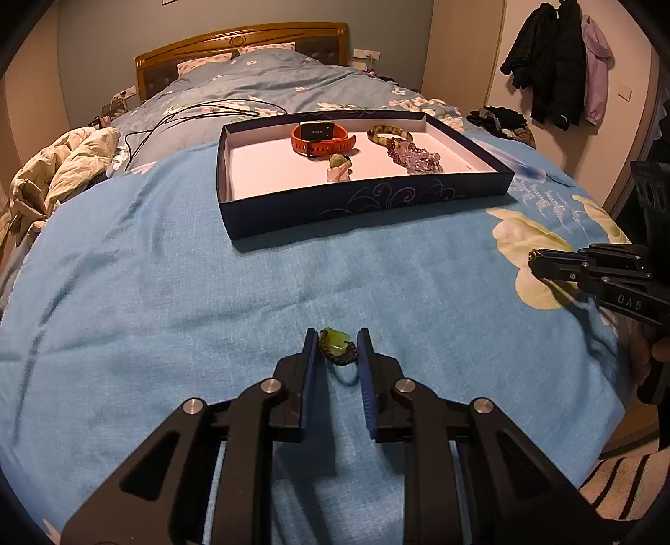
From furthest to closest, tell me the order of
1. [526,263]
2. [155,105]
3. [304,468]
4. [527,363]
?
[155,105]
[526,263]
[527,363]
[304,468]

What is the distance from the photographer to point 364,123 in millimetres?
315

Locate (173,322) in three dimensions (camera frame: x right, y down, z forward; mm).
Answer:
(-96, 30, 127)

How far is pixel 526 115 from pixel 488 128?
346 mm

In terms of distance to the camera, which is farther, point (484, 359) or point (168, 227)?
point (168, 227)

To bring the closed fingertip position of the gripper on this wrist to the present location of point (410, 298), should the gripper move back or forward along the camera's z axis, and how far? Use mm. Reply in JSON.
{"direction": "forward", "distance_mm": 20}

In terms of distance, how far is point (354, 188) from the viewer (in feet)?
0.579

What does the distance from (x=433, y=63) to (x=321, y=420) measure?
2805 millimetres

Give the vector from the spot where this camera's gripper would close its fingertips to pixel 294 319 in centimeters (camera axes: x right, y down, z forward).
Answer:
(-2.3, -0.9, 0.7)

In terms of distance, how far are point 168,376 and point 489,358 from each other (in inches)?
7.04

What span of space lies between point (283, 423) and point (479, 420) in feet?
0.194

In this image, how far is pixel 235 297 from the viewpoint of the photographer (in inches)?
5.63

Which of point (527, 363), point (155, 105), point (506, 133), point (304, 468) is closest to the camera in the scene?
point (304, 468)

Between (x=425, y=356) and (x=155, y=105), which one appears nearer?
(x=425, y=356)

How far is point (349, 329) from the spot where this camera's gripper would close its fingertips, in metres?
0.010

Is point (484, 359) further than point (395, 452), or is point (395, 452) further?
point (484, 359)

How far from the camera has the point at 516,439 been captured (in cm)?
4.7

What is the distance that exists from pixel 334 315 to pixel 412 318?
4.5 cm

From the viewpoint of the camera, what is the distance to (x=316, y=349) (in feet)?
0.362

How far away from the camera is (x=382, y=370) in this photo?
9.2 centimetres

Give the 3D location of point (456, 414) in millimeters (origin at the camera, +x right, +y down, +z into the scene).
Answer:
(39, 47, 68)

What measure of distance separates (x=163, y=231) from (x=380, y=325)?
0.181 m

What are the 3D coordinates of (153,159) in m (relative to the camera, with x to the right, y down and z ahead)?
(-0.360, -0.219, 0.375)

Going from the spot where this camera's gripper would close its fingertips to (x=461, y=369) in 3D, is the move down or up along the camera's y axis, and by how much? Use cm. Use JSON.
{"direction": "down", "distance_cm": 1.9}

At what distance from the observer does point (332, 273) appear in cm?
16.0

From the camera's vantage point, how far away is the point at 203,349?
0.392 ft

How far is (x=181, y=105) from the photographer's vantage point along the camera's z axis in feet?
1.982
